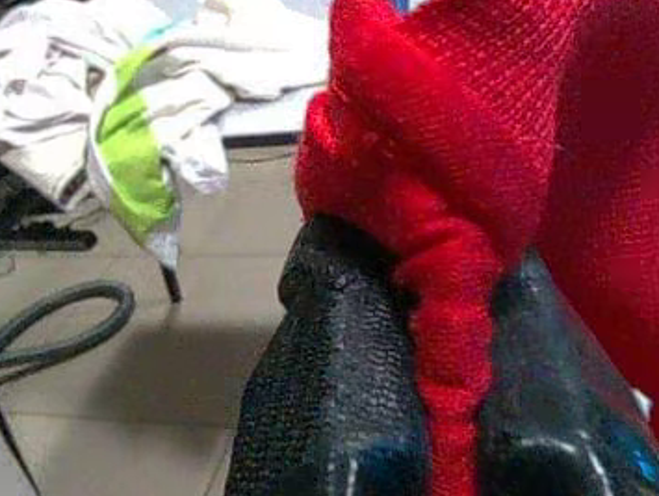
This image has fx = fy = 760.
Which sits further from the lens, the surface at (401,104) or the surface at (77,93)?
When the surface at (77,93) and the surface at (401,104) are compared by camera distance, the farther is the surface at (77,93).
Which sits further from the lens, the surface at (466,378) or the surface at (51,95)?
When the surface at (51,95) and the surface at (466,378) are compared by camera distance, the farther is the surface at (51,95).
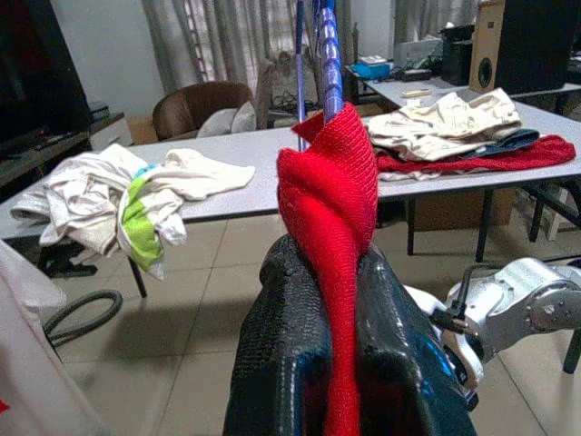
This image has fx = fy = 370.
Which sits further from the lens, the surface at (536,137) or the surface at (551,197)?
When the surface at (551,197) and the surface at (536,137) are compared by camera distance, the farther is the surface at (551,197).
Which sits further from the lens, the surface at (519,393) or the surface at (306,292)?
When the surface at (306,292) and the surface at (519,393) are compared by camera distance, the farther is the surface at (519,393).
